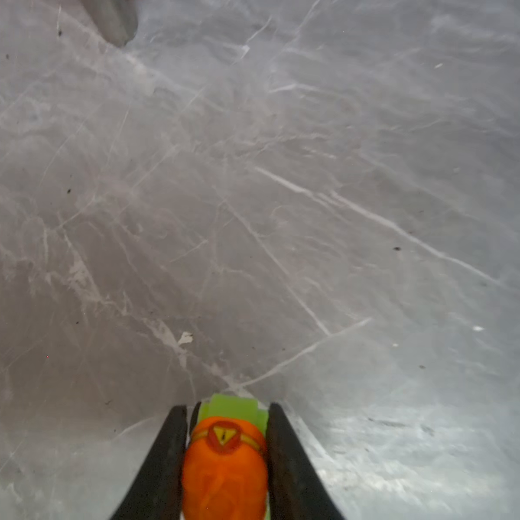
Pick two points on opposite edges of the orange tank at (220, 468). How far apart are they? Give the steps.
Physical size ≈ 2.2 cm
Edges: (183, 468), (266, 468)
Apparent size = 266 − 183 = 83 px
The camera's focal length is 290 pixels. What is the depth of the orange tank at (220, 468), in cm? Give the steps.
Depth = focal length × physical size ÷ apparent size = 290 × 2.2 ÷ 83 = 7.7 cm
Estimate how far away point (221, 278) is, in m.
0.15
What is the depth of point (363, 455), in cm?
13.3
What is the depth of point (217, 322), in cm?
14.9
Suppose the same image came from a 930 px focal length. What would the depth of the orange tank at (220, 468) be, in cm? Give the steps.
Depth = focal length × physical size ÷ apparent size = 930 × 2.2 ÷ 83 = 24.7 cm
